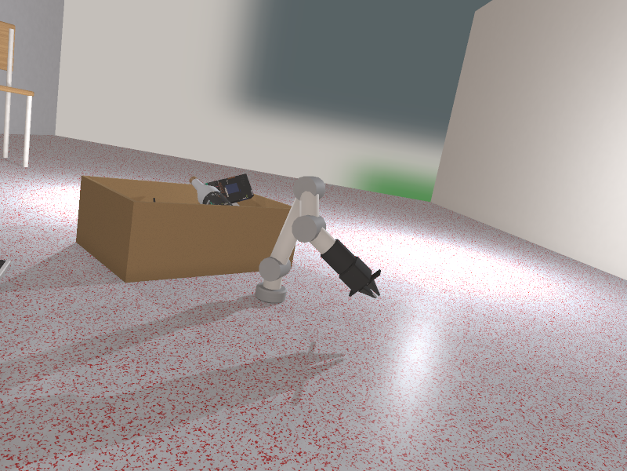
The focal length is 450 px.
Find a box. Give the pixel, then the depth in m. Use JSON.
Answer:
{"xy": [233, 188], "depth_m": 1.655}

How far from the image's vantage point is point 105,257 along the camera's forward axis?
4.222ft

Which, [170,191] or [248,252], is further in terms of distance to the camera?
[170,191]

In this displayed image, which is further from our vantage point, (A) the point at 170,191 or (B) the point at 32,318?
(A) the point at 170,191

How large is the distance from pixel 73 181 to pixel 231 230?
65.35 inches

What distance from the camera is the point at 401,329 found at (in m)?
1.228

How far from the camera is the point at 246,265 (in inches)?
57.80

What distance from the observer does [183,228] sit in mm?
1269

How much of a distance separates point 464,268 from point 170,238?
4.843 ft

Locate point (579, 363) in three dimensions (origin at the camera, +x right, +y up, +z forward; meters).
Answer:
(0.729, -0.349, 1.224)

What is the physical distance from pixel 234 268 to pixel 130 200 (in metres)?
0.403

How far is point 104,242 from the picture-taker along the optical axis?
1290mm

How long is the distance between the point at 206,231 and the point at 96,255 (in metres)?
0.337

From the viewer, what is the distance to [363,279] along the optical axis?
3.676 feet

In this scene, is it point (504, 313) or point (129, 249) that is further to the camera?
point (504, 313)

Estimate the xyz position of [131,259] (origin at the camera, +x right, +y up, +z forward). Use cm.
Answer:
(-48.4, -6.3, 118.6)

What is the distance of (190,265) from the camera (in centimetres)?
132.0

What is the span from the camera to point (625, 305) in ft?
6.657
